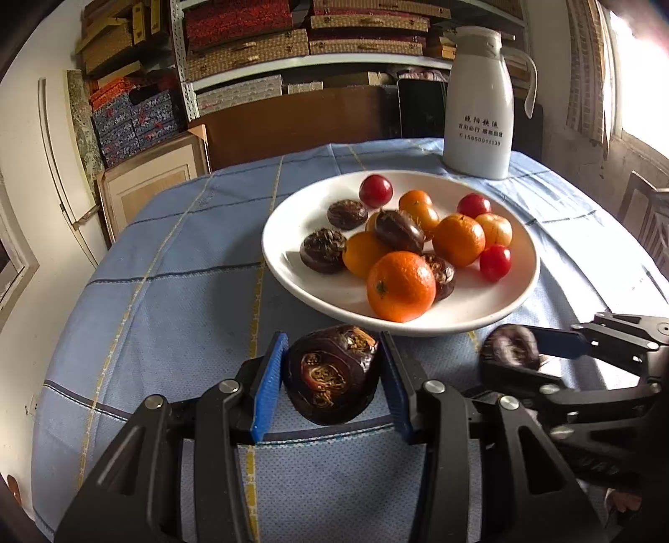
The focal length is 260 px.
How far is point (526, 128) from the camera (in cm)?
88.9
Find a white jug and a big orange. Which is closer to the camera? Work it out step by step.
White jug: at (479, 97), depth ≈ 29.9 cm
Big orange: at (400, 281), depth ≈ 13.9 cm
Compare the depths: 13.9 < 29.9
Closer: big orange
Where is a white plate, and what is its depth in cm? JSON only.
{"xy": [477, 304], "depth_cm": 17.0}
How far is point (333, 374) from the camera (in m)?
0.094
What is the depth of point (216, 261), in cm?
25.8
